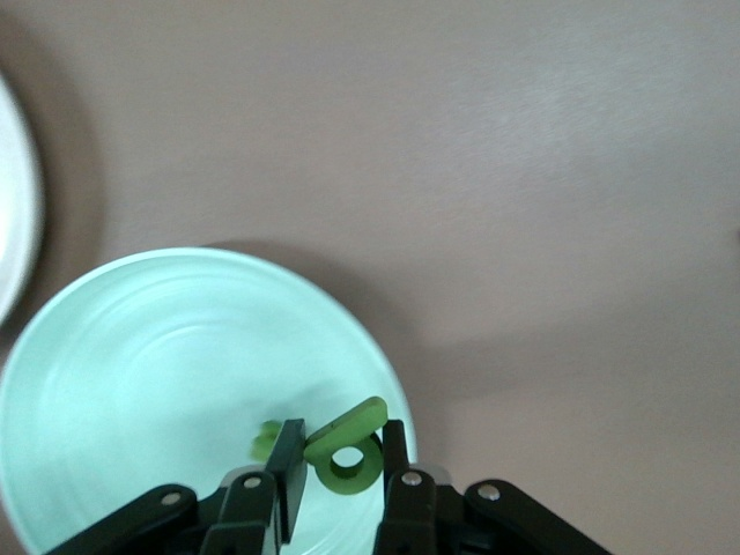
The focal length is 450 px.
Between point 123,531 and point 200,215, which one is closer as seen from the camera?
point 123,531

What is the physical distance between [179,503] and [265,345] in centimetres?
11.6

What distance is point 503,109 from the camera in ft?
0.675

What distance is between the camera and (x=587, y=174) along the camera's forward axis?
0.208 m

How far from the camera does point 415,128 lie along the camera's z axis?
20.9 centimetres

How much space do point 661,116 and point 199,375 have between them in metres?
0.253

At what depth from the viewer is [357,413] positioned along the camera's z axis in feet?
0.493

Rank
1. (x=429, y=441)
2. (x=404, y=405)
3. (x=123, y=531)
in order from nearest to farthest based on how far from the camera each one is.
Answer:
(x=123, y=531) → (x=404, y=405) → (x=429, y=441)

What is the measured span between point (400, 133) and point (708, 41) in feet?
0.466

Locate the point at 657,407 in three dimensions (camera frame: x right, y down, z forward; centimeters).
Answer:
(14.2, 6.4, 22.1)

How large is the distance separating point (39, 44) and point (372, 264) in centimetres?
19.1

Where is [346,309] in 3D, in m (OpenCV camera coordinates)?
(-0.013, 0.015, 0.222)

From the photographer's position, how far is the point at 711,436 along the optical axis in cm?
22.2

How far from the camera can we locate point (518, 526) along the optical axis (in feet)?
0.314

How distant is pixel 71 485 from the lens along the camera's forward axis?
23.0cm

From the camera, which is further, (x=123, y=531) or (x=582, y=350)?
(x=582, y=350)

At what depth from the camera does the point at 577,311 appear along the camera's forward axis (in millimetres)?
216
